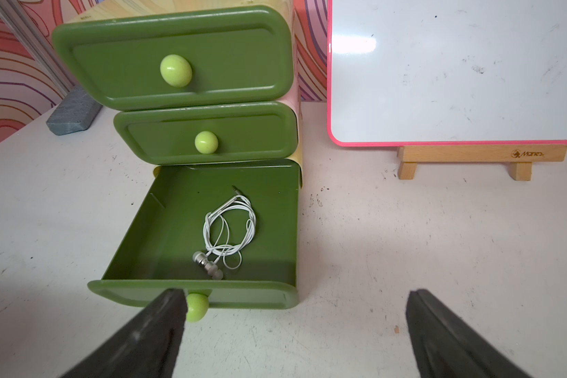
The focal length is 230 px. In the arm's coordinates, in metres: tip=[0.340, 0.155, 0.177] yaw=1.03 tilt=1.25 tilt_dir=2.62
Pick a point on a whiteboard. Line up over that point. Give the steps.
Whiteboard: at (488, 54)
Going straight down, the gripper lands at: (311, 368)
Gap right in the image ≈ 0.228 m
Gap up in the image ≈ 0.264 m
Image right, in the arm's axes = (cos(yaw), sin(yaw)) = (cos(1.03), sin(1.03)) = (0.515, 0.857)
Image up, in the arm's axes = (-sin(yaw), cos(yaw)) = (-0.857, 0.515)
Move = gap right · image right + gap up · image up = 0.228 · (0.515, 0.857) + 0.264 · (-0.857, 0.515) = (-0.109, 0.331) m
Target = tip + move = (0.340, 0.155) + (-0.109, 0.331) = (0.231, 0.486) m
Distance to move = √((-0.109)² + 0.331²) = 0.348 m
Lined up already (within 0.02 m)? 0.348 ≥ 0.02, so no
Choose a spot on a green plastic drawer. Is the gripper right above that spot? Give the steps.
Green plastic drawer: at (255, 129)
Going straight down, the gripper lands at: (311, 368)
Gap right in the image ≈ -0.056 m
Gap up in the image ≈ 0.187 m
Image right, in the arm's axes = (cos(yaw), sin(yaw)) = (cos(1.03), sin(1.03)) = (0.515, 0.857)
Image up, in the arm's axes = (-sin(yaw), cos(yaw)) = (-0.857, 0.515)
Move = gap right · image right + gap up · image up = -0.056 · (0.515, 0.857) + 0.187 · (-0.857, 0.515) = (-0.189, 0.048) m
Target = tip + move = (0.340, 0.155) + (-0.189, 0.048) = (0.151, 0.203) m
Distance to move = √((-0.189)² + 0.048²) = 0.195 m
Lined up (within 0.02 m)? 0.195 ≥ 0.02, so no
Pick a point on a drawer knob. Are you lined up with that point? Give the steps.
Drawer knob: at (175, 66)
Going straight down, the gripper lands at: (311, 368)
Gap right in the image ≈ -0.109 m
Gap up in the image ≈ 0.170 m
Image right, in the arm's axes = (cos(yaw), sin(yaw)) = (cos(1.03), sin(1.03)) = (0.515, 0.857)
Image up, in the arm's axes = (-sin(yaw), cos(yaw)) = (-0.857, 0.515)
Move = gap right · image right + gap up · image up = -0.109 · (0.515, 0.857) + 0.170 · (-0.857, 0.515) = (-0.202, -0.006) m
Target = tip + move = (0.340, 0.155) + (-0.202, -0.006) = (0.138, 0.149) m
Distance to move = √((-0.202)² + (-0.006)²) = 0.202 m
Lined up (within 0.02 m)? 0.202 ≥ 0.02, so no
